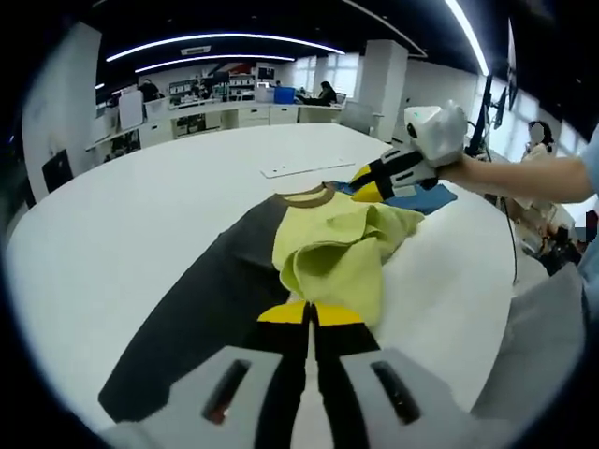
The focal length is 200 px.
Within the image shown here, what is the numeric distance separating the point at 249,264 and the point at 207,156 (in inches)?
18.03

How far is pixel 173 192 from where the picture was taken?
0.37 meters

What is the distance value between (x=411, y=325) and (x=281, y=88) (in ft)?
8.85

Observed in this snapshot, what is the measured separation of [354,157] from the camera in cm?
62.4

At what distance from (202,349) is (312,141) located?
2.396 ft

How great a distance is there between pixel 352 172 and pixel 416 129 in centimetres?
31.8

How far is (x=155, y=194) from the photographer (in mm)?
356

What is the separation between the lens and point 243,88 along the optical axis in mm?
4803

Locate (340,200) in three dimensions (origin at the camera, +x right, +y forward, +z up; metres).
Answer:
(0.062, 0.381, 0.039)

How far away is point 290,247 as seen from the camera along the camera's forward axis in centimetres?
26.9

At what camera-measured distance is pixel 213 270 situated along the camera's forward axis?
0.23 metres

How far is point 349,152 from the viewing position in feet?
2.18

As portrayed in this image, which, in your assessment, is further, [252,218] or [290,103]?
[290,103]

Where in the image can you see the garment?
[332,248]

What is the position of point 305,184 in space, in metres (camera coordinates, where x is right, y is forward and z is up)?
(-0.006, 0.438, 0.080)

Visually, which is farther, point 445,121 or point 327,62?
point 327,62

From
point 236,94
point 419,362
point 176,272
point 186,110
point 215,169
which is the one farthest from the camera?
point 236,94

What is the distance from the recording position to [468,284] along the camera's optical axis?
242mm
